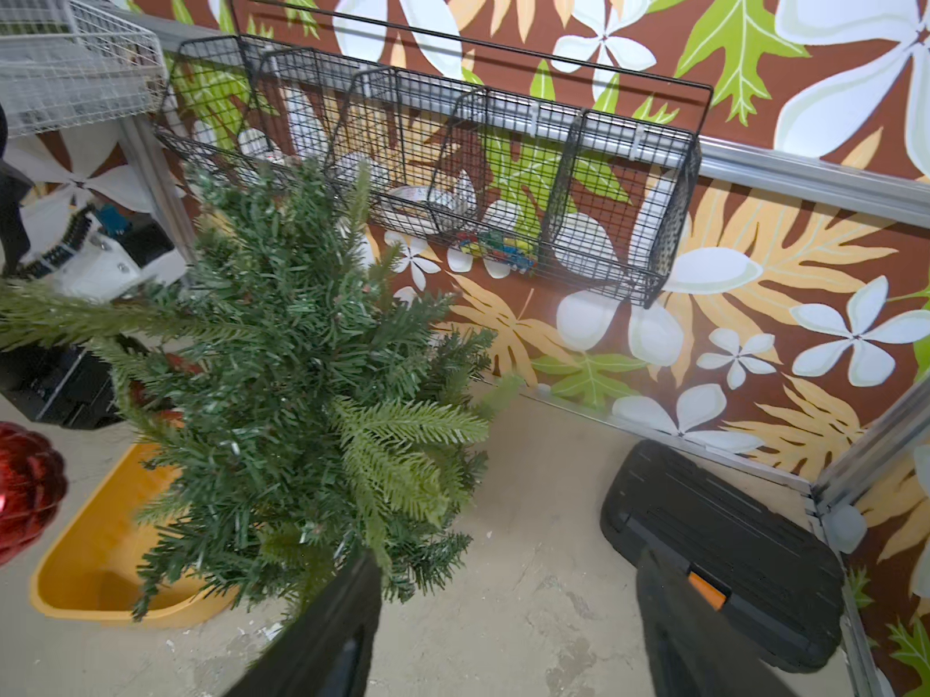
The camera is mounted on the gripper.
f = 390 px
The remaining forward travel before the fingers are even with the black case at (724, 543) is 0.240 m.
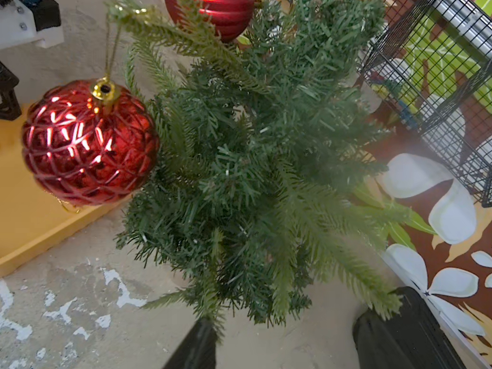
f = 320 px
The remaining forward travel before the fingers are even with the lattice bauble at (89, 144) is 0.057 m.
